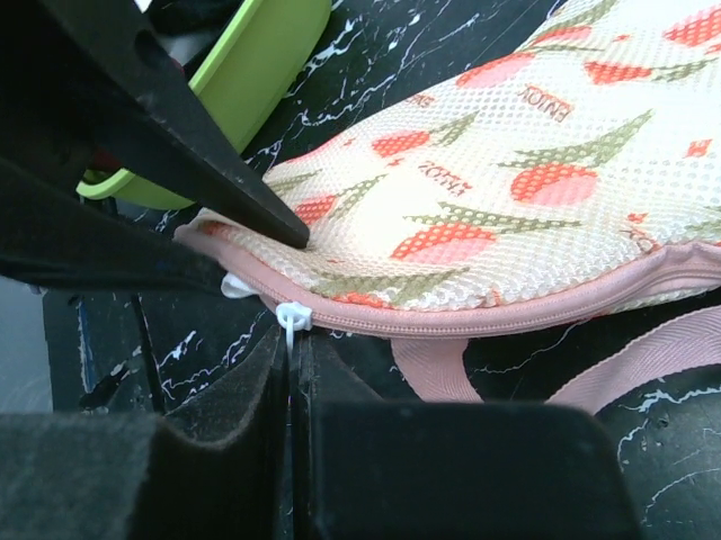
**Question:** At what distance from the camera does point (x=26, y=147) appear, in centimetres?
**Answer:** Depth: 11.8 centimetres.

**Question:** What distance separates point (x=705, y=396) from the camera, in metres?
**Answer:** The camera is 0.183 metres from point (x=705, y=396).

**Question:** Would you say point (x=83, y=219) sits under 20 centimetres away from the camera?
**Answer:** yes

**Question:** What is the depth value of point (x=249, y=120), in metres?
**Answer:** Depth: 0.360 metres.

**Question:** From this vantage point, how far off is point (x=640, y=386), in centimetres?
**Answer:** That's 19.4 centimetres.

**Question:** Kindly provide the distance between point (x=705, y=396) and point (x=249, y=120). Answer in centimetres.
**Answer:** It's about 31.4 centimetres.

